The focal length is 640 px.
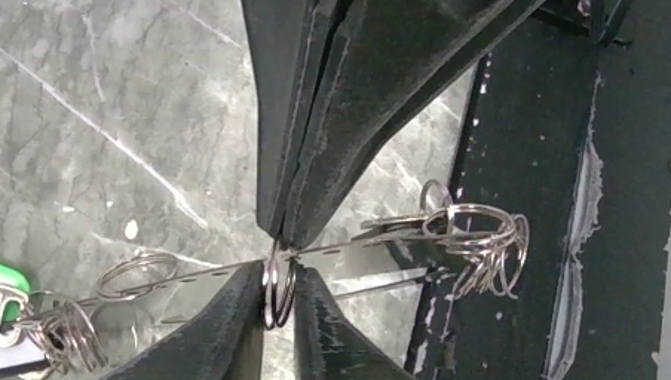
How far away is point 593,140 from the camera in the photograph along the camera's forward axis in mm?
343

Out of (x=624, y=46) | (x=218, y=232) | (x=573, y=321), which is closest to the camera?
(x=218, y=232)

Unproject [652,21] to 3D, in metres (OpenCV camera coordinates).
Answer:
(0.183, -0.098, 0.380)

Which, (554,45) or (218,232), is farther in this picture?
(554,45)

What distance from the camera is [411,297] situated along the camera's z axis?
298 millimetres

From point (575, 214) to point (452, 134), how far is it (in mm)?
74

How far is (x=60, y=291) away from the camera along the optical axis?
10.32 inches

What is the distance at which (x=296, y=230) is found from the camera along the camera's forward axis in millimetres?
131

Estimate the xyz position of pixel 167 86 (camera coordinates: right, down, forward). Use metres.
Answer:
(-0.080, -0.049, 0.303)

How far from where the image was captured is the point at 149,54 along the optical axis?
30.6 cm

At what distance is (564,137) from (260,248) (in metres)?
0.172

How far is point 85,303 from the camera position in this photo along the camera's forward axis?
261 mm

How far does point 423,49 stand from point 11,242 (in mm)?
236

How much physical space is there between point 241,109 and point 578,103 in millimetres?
181

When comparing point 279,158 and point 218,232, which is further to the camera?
point 218,232

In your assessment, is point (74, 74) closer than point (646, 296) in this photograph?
Yes

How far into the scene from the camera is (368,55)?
0.090m

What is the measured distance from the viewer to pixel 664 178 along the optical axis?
34.6 centimetres

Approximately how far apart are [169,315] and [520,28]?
240 millimetres

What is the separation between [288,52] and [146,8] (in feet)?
0.796

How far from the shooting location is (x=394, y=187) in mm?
313

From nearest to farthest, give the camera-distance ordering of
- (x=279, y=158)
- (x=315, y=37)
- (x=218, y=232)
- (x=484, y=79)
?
(x=315, y=37)
(x=279, y=158)
(x=218, y=232)
(x=484, y=79)

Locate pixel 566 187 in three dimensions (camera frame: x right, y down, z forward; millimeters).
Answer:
(117, -1, 332)
